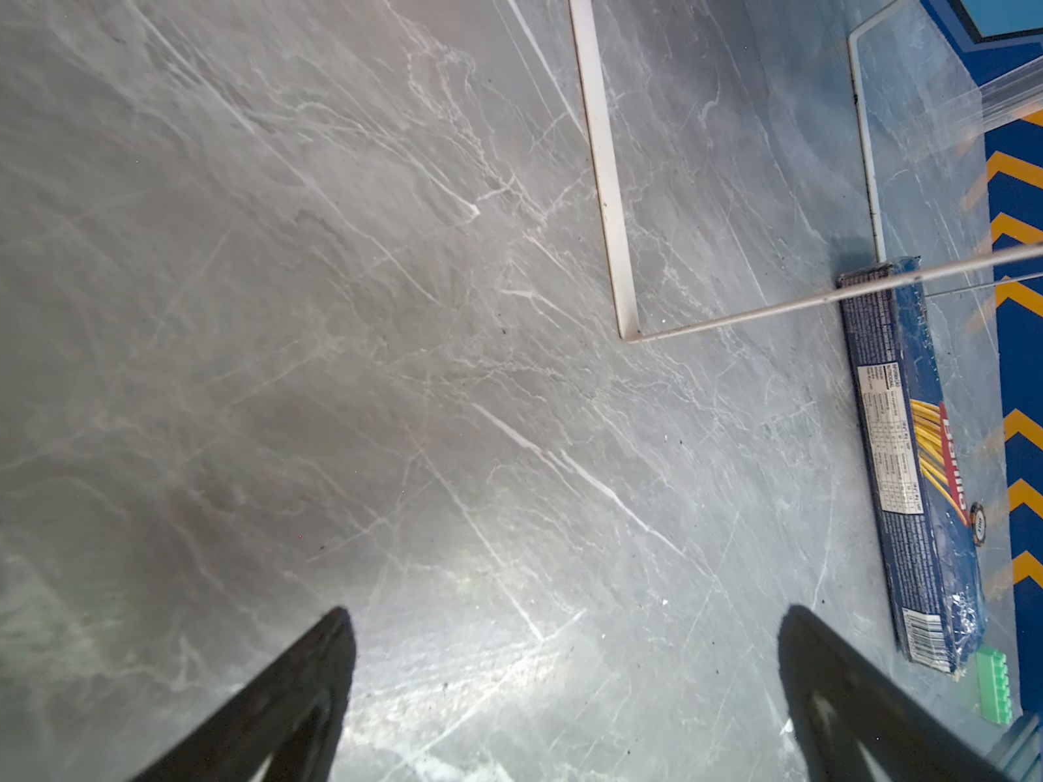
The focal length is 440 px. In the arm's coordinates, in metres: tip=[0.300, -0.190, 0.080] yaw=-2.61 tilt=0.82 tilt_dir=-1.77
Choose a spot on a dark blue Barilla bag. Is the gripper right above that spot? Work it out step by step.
Dark blue Barilla bag: at (914, 460)
Where the gripper would land: (456, 559)
Gap right in the image ≈ 0.307 m
Gap up in the image ≈ 0.021 m
Image right, in the arm's axes = (cos(yaw), sin(yaw)) = (cos(-2.61), sin(-2.61)) = (-0.862, -0.507)
Image up, in the arm's axes = (-sin(yaw), cos(yaw)) = (0.507, -0.862)
Move = gap right × image right + gap up × image up = 0.307 × (-0.862, -0.507) + 0.021 × (0.507, -0.862) = (-0.254, -0.174) m
Goal = tip + move = (0.300, -0.190) + (-0.254, -0.174) = (0.046, -0.364) m
Distance to move = √((-0.254)² + (-0.174)²) = 0.308 m
Lined up (within 0.02 m)? 0.308 ≥ 0.02, so no
